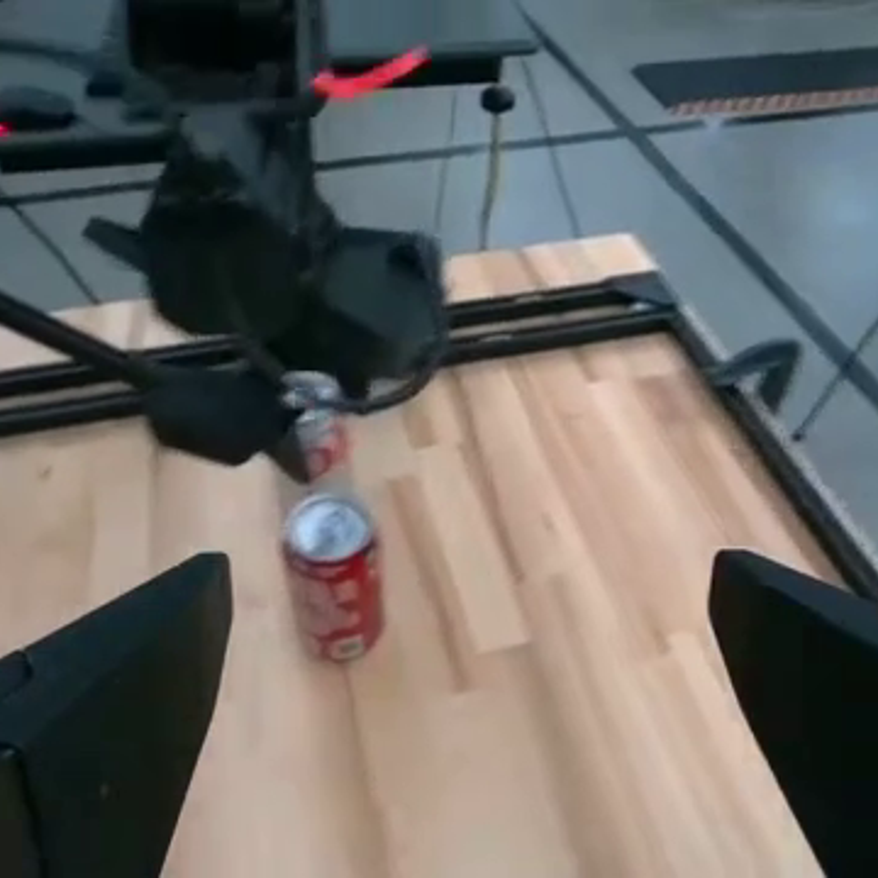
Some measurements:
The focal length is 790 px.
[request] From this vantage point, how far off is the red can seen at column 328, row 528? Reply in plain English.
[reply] The depth at the red can seen at column 328, row 528 is 500 millimeters.
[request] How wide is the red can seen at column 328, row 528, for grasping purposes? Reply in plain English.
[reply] A grasp on the red can seen at column 328, row 528 requires a jaw opening of about 56 millimeters.
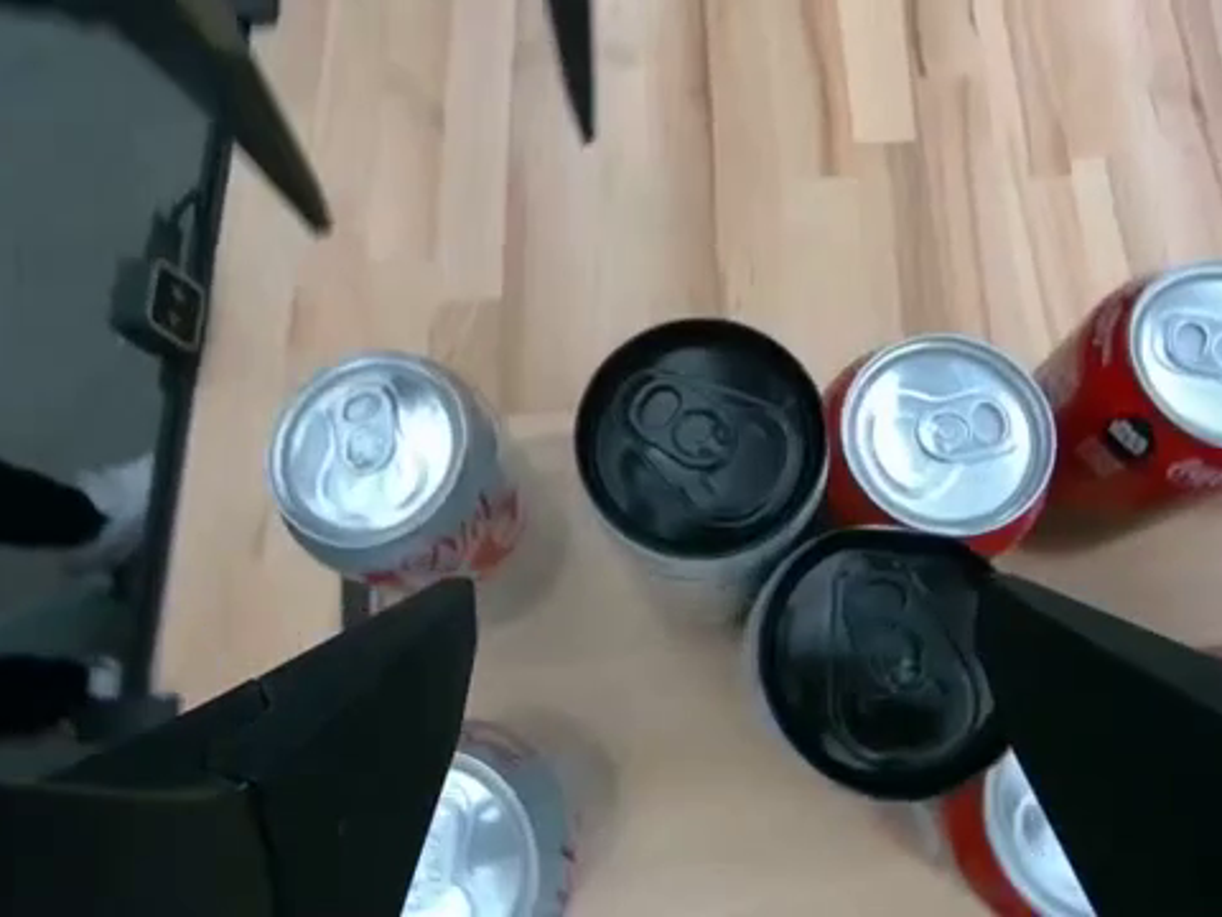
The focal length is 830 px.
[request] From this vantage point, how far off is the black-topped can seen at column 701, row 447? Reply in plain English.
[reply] The depth at the black-topped can seen at column 701, row 447 is 179 millimeters.
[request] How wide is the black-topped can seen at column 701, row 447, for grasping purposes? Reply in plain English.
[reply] A grasp on the black-topped can seen at column 701, row 447 requires a jaw opening of about 57 millimeters.
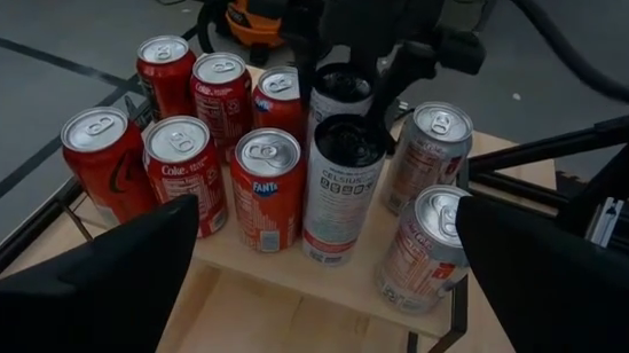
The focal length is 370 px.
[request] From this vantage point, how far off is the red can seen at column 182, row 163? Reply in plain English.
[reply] The depth at the red can seen at column 182, row 163 is 303 millimeters.
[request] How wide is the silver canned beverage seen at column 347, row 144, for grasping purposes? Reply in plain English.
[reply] A grasp on the silver canned beverage seen at column 347, row 144 requires a jaw opening of about 52 millimeters.
